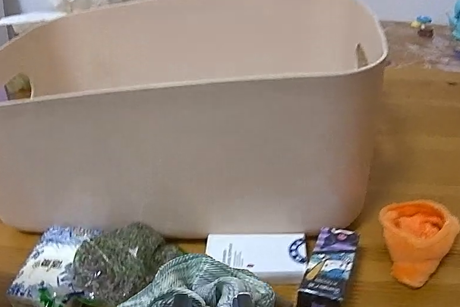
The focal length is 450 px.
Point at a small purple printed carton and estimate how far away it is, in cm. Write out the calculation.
Location: (329, 272)
Endpoints: (305, 267), (350, 282)
Size in the image = √((350 − 305)² + (282 − 267)²) = 47 px
Real size ≈ 2.6 cm
Depth = focal length × real size / size in the image = 450 × 2.6 / 47 = 24.9 cm
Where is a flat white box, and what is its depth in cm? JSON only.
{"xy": [255, 257], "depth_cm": 26.0}
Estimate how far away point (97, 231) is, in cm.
29.1
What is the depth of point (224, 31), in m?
0.387
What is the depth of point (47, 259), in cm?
27.1
